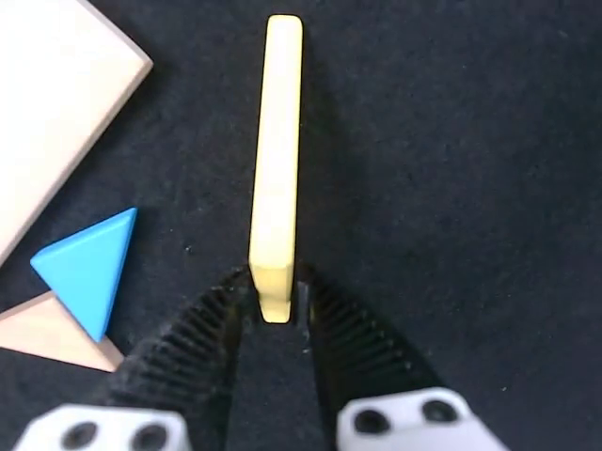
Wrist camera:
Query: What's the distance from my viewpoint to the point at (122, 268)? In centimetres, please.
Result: About 13.9 cm.
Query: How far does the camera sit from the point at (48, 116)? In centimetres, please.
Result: About 11.6 cm.
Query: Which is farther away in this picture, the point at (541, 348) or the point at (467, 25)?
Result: The point at (541, 348).
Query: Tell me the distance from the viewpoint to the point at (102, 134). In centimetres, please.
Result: About 12.2 cm.
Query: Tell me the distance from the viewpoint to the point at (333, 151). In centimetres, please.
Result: About 12.9 cm.
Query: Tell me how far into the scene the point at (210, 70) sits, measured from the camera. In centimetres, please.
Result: About 11.8 cm.
